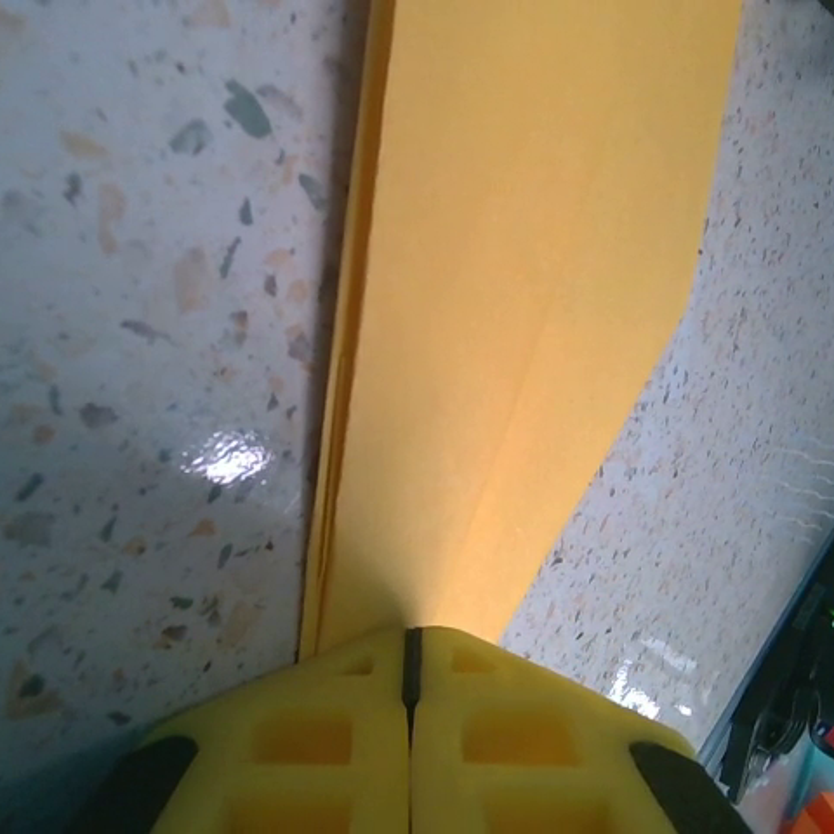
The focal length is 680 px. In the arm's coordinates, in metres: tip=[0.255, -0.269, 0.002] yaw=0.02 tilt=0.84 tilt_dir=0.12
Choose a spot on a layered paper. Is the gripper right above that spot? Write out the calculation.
Layered paper: pixel (539, 261)
Going straight down, the gripper lands at: (397, 655)
Offset right in the image ≈ 0.028 m
Offset up in the image ≈ 0.051 m
Image right, in the arm's axes = (cos(yaw), sin(yaw)) = (cos(0.02), sin(0.02)) = (1.000, 0.020)
Image up, in the arm's axes = (-sin(yaw), cos(yaw)) = (-0.020, 1.000)
Move = offset right × image right + offset up × image up = 0.028 × (1.000, 0.020) + 0.051 × (-0.020, 1.000) = (0.027, 0.052) m
Target = tip + move = (0.255, -0.269) + (0.027, 0.052) = (0.282, -0.217) m
Distance to move = √(0.027² + 0.052²) = 0.059 m
Lined up (within 0.02 m)? 0.059 ≥ 0.02, so no
